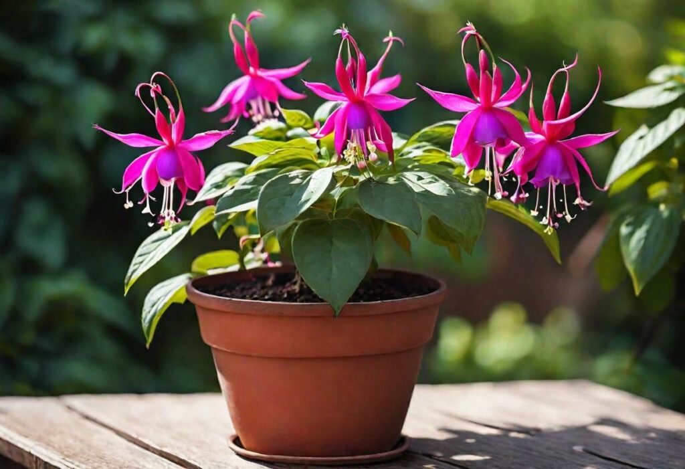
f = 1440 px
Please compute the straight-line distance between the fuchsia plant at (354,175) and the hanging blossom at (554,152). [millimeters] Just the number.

111

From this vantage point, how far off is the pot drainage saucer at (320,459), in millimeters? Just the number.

824

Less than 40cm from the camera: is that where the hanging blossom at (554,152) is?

no

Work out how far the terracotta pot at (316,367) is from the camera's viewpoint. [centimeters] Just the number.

81.2

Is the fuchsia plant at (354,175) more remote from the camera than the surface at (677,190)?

no

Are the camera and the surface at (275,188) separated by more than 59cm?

yes

